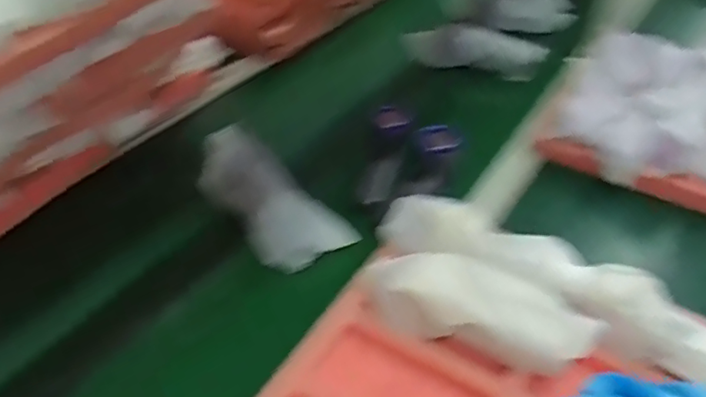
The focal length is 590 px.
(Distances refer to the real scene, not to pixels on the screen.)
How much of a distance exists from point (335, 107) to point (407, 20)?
214 millimetres

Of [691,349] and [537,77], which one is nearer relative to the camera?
[691,349]

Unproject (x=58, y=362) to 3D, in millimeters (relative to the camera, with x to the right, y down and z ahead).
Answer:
(-350, 195, 700)

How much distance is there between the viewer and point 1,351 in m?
0.666

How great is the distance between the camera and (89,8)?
57.7 cm

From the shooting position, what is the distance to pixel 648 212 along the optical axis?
72.3 centimetres

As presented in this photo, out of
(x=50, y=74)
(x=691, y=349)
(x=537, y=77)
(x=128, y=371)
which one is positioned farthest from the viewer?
(x=537, y=77)

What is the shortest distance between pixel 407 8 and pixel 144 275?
0.648 metres

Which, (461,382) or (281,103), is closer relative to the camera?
(461,382)

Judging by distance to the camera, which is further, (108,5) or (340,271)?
(340,271)

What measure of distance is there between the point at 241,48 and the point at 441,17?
374 millimetres

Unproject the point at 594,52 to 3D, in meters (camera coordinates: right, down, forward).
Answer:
(0.383, -0.232, 0.927)

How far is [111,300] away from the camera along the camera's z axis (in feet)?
2.468

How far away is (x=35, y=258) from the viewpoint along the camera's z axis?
0.712 m

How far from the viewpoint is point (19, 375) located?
0.670m

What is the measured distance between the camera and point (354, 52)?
111.2 centimetres

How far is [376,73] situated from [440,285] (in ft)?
2.256

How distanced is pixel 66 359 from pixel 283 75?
642 millimetres

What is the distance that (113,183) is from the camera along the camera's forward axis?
76.4 centimetres

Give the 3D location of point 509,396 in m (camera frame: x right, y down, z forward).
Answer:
(0.126, 0.160, 0.470)

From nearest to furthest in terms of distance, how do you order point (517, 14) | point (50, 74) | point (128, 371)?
point (50, 74) < point (128, 371) < point (517, 14)

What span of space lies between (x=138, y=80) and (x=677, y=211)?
69.8 centimetres

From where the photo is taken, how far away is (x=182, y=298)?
78.3cm
